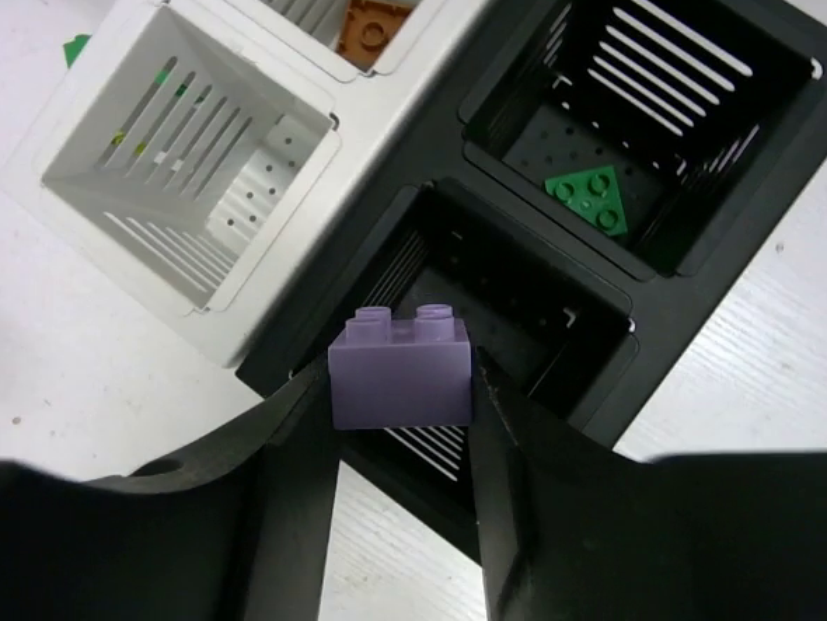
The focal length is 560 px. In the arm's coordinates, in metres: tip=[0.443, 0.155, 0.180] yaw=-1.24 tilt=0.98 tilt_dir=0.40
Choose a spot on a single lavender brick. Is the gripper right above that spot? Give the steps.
Single lavender brick: at (400, 366)
Going straight down, the gripper lands at: (406, 360)
Gap right in the image ≈ 0.002 m
Gap up in the image ≈ -0.001 m
Image right, in the arm's axes = (cos(yaw), sin(yaw)) = (cos(-1.24), sin(-1.24)) = (0.325, -0.946)
Image up, in the arm's axes = (-sin(yaw), cos(yaw)) = (0.946, 0.325)
Move = gap right * image right + gap up * image up = 0.002 * (0.325, -0.946) + (-0.001) * (0.946, 0.325) = (0.000, -0.002) m
Target = tip + move = (0.443, 0.155) + (0.000, -0.002) = (0.443, 0.153) m
Distance to move = sqrt(0.000^2 + (-0.002)^2) = 0.002 m
Lined up (within 0.02 m)? 0.002 < 0.02, so yes
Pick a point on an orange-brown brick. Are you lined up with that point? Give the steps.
Orange-brown brick: at (369, 27)
Going straight down, the gripper lands at: (406, 360)
Gap right in the image ≈ -0.033 m
Gap up in the image ≈ 0.159 m
Image right, in the arm's axes = (cos(yaw), sin(yaw)) = (cos(-1.24), sin(-1.24)) = (0.325, -0.946)
Image up, in the arm's axes = (-sin(yaw), cos(yaw)) = (0.946, 0.325)
Move = gap right * image right + gap up * image up = -0.033 * (0.325, -0.946) + 0.159 * (0.946, 0.325) = (0.140, 0.083) m
Target = tip + move = (0.443, 0.155) + (0.140, 0.083) = (0.583, 0.238) m
Distance to move = sqrt(0.140^2 + 0.083^2) = 0.163 m
Lined up (within 0.02 m)? 0.163 >= 0.02, so no
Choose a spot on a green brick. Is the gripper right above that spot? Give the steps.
Green brick: at (592, 198)
Going straight down, the gripper lands at: (406, 360)
Gap right in the image ≈ 0.070 m
Gap up in the image ≈ 0.068 m
Image right, in the arm's axes = (cos(yaw), sin(yaw)) = (cos(-1.24), sin(-1.24)) = (0.325, -0.946)
Image up, in the arm's axes = (-sin(yaw), cos(yaw)) = (0.946, 0.325)
Move = gap right * image right + gap up * image up = 0.070 * (0.325, -0.946) + 0.068 * (0.946, 0.325) = (0.087, -0.044) m
Target = tip + move = (0.443, 0.155) + (0.087, -0.044) = (0.530, 0.111) m
Distance to move = sqrt(0.087^2 + (-0.044)^2) = 0.097 m
Lined up (within 0.02 m)? 0.097 >= 0.02, so no
